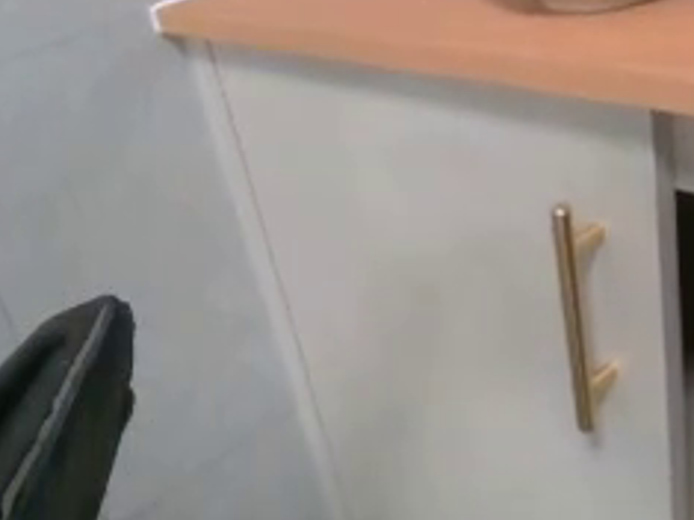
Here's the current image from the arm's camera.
Camera-to-pixel (409, 75) range? Tell me briefly.
Somewhere near 0.58 m.
whether pixel (491, 81) is farther from the viewer than pixel (414, 385)
No.
Looking at this photo, what's the depth of pixel (367, 214)? Tell me briefly.
Around 0.68 m.
Which of the two, pixel (54, 146) or pixel (255, 273), is further from the camera? Tell me briefly.
Pixel (255, 273) is the farther one.
Is pixel (172, 409) more than 0.44 m from where the picture was taken?
Yes.
How far apart, point to point, are pixel (255, 273) and pixel (491, 81)? Tell me briefly.
Estimated: 0.39 m.
